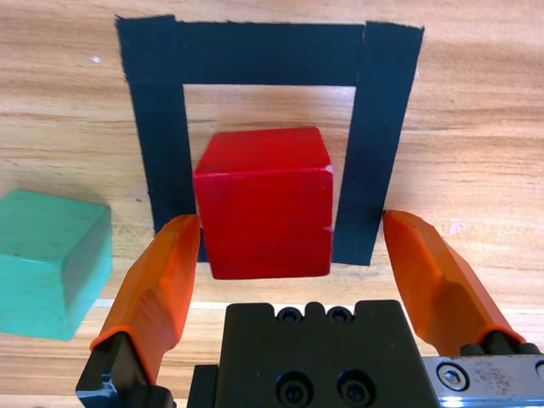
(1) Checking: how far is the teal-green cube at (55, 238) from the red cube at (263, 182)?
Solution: The distance is about 3.3in.
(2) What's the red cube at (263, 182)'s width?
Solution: Something like 1.5in.
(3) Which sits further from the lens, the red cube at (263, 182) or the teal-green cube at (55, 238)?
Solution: Farther: the teal-green cube
